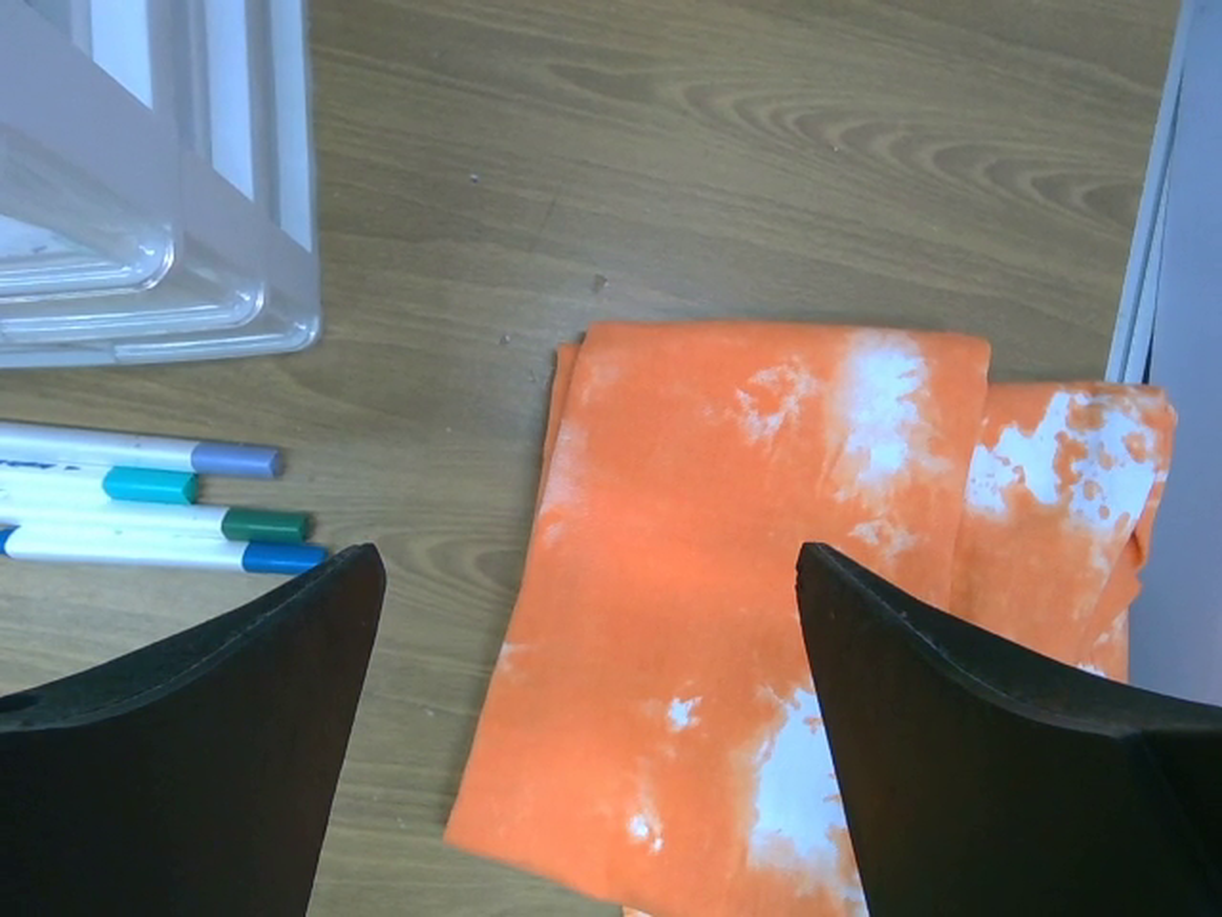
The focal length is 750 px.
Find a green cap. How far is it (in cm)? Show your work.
Location: (243, 524)
Edges: (222, 525), (310, 525)
Size in the image = 310 - 222 = 88 px
Actual size ≈ 3.3 cm
Depth = focal length * actual size / size in the image = 750 * 3.3 / 88 = 28.1 cm
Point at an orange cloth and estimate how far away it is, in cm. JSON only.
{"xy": [652, 763], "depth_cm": 30.8}
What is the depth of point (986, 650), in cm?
8.9
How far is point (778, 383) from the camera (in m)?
0.293
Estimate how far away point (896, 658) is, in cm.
9.5
